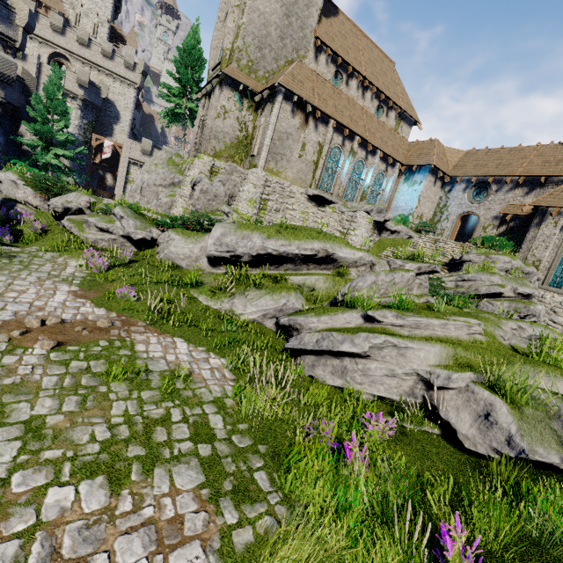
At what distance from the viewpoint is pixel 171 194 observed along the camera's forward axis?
22.0m

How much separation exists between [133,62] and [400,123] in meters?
42.6

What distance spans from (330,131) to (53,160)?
22.7 metres

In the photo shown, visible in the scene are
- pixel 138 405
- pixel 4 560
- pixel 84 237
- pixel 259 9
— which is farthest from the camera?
pixel 259 9

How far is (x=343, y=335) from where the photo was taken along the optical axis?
6.89m

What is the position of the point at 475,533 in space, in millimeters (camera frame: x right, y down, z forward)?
(2488, 3233, 3611)

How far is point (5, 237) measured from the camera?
39.5ft

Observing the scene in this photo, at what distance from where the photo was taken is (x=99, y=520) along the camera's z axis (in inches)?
121

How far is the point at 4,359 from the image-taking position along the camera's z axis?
500cm

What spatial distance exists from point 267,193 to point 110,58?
43.6 meters

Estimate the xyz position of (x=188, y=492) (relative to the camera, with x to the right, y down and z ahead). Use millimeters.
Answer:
(-1200, 2723, 3639)

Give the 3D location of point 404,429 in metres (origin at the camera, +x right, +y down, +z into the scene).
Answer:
(2.67, 3.22, 6.11)

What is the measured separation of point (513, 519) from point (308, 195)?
20800 millimetres

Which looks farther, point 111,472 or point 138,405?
point 138,405

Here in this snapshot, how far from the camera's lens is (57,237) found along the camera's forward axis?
42.1 ft

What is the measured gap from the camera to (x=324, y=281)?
1124 cm

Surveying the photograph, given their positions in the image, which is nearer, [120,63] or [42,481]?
[42,481]

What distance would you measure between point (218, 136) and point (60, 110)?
48.2 ft

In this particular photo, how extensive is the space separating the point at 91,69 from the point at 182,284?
2052 inches

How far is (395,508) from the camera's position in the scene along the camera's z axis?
342 cm

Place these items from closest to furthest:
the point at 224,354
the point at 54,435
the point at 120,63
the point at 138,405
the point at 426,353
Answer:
the point at 54,435, the point at 138,405, the point at 426,353, the point at 224,354, the point at 120,63

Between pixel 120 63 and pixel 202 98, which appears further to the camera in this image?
pixel 120 63

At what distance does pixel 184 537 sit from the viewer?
311 centimetres
